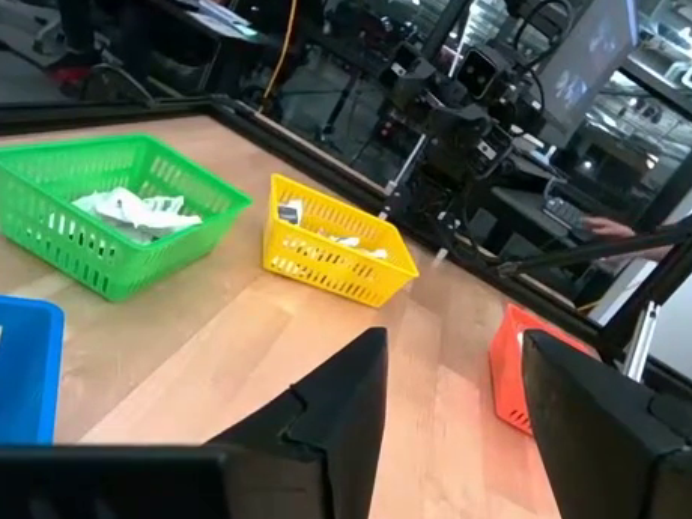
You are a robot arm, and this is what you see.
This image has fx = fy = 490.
Q: So is point (x=685, y=20) further from the camera than 400 centimeters, would you say?
A: no
Q: Compute the depth of point (x=118, y=45) in camera coordinates. Reply in plain English.
A: About 208.1 centimeters from the camera.
Q: Determine whether point (x=51, y=408) is located at a distance greater than 8 centimeters from the camera.
A: yes
Q: please estimate depth for point (x=41, y=59)
Reply in plain English.
A: Its depth is about 261.2 centimeters.
Q: Kindly provide the distance between point (x=685, y=20) and point (x=51, y=408). Reply in plain English.
A: It's about 289.1 centimeters.
Q: Quick one: depth of point (x=435, y=250)? Reply in plain English.
A: It's roughly 73.9 centimeters from the lens.
